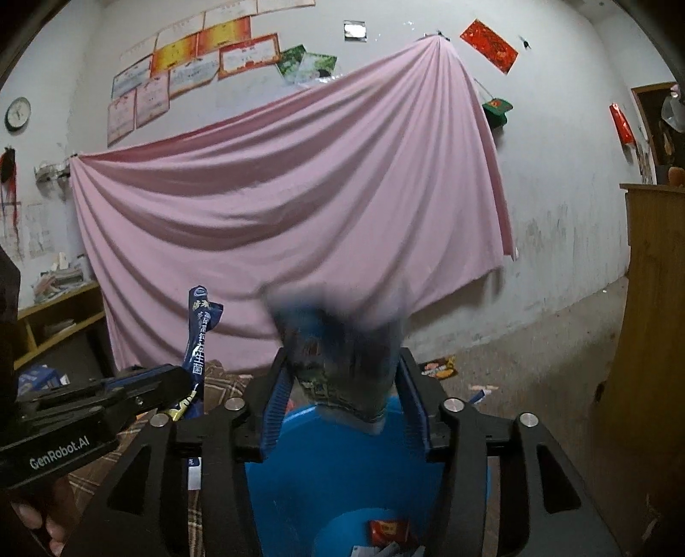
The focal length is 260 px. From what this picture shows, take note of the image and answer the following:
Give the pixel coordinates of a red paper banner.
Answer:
(488, 44)

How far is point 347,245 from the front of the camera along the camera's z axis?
92.5cm

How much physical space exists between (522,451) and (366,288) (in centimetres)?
87.8

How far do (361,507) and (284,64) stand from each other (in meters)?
1.415

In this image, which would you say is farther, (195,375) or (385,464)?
(385,464)

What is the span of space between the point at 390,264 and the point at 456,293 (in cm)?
37.0

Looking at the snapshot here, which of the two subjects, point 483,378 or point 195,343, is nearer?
point 195,343

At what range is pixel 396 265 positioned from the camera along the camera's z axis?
0.923 metres

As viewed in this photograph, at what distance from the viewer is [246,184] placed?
861mm

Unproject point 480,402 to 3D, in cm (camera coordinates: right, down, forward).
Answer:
(50.3, 41.6, 77.8)

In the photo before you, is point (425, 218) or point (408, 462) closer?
point (408, 462)

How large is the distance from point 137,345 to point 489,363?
150.6 cm

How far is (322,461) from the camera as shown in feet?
1.050

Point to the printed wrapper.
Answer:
(340,364)

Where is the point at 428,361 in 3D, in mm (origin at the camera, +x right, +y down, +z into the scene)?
(402, 342, 1116)

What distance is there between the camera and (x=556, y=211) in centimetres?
100.8

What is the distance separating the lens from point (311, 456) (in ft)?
1.019

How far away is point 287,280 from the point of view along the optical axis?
917mm

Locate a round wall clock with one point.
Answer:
(16, 114)

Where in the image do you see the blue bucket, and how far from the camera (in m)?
(342, 471), 0.336 m

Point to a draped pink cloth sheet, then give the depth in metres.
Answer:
(291, 205), 0.873 metres

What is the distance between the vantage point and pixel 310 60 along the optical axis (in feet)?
2.593
